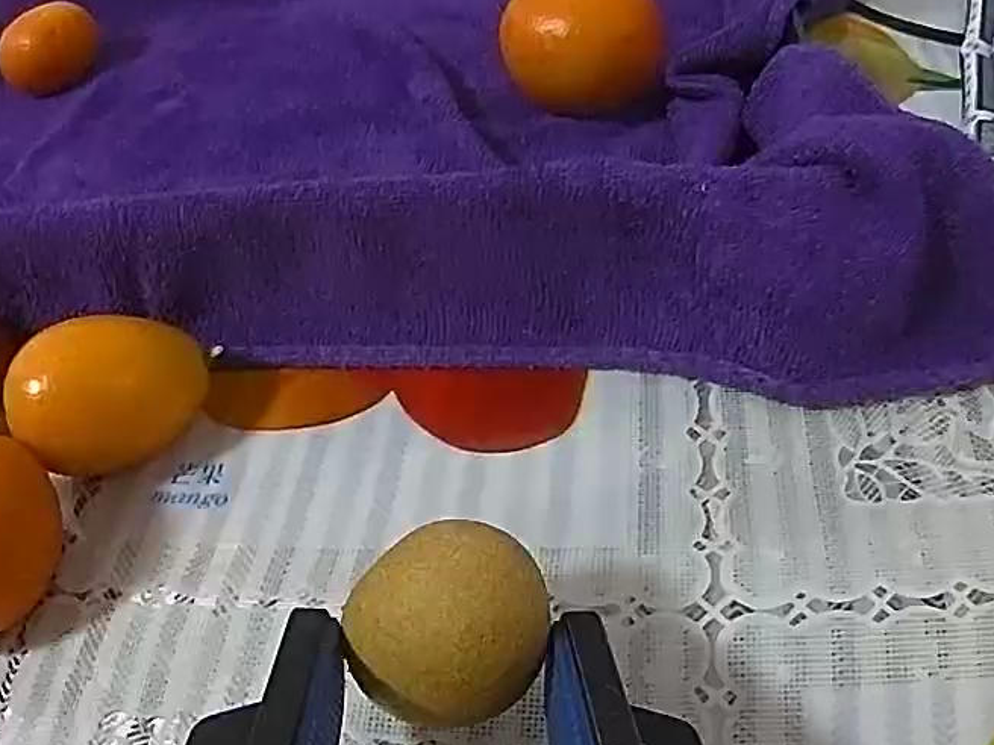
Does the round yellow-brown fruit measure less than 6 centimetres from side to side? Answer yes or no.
Yes
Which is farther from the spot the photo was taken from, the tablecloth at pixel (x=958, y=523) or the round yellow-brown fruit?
The tablecloth
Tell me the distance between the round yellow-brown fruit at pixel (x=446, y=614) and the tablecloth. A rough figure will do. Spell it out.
Nine centimetres
